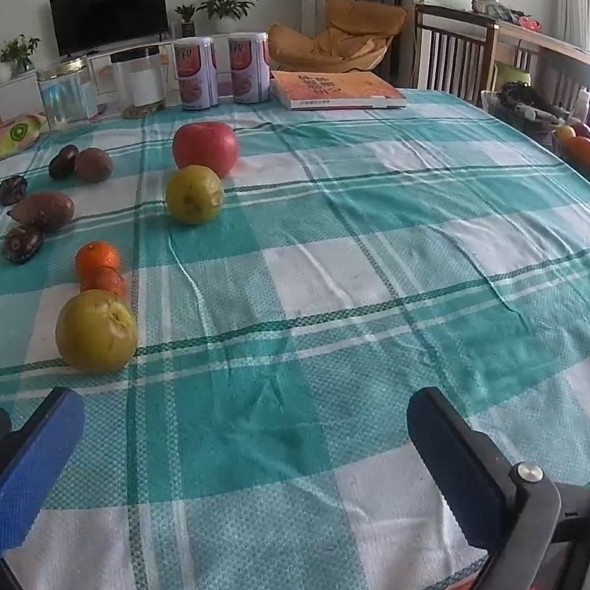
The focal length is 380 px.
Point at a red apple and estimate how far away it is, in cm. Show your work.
Location: (208, 145)
Edge pixels: (172, 139), (239, 153)
Span in the image = √((239 − 172)² + (153 − 139)²) = 68 px
Physical span ≈ 6.9 cm
Depth = focal length × physical span / span in the image = 380 × 6.9 / 68 = 38.6 cm
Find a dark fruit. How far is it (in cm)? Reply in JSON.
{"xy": [22, 240], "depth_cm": 30.0}
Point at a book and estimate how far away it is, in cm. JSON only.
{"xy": [356, 89], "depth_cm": 56.8}
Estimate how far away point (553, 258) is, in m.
0.27
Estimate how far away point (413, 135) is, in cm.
46.5
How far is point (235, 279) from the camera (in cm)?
27.2
